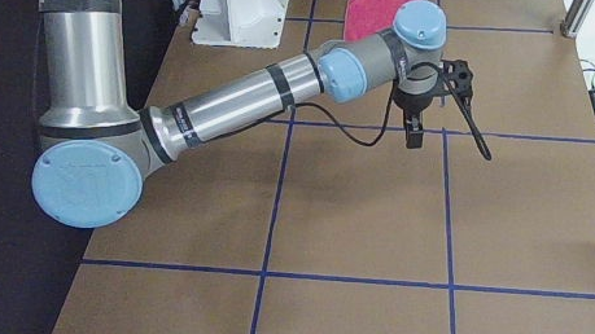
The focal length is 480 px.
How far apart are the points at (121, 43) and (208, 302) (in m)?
0.597
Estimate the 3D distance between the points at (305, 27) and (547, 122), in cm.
74.8
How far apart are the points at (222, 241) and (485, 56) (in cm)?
88.6
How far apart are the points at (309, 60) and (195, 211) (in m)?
0.523
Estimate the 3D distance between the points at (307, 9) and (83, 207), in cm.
107.0
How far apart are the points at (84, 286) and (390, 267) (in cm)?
64.5
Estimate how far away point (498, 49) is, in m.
1.409
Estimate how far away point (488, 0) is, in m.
1.542
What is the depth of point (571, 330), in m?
0.953
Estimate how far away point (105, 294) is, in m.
0.996
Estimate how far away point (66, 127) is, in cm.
56.4
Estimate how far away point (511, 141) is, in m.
1.222
